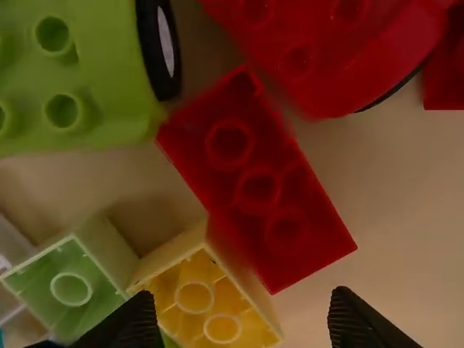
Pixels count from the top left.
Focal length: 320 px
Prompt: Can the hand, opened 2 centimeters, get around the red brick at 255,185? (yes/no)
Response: no

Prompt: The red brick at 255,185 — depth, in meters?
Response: 0.096 meters

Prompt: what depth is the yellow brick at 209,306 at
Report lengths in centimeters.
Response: 10.9 centimeters

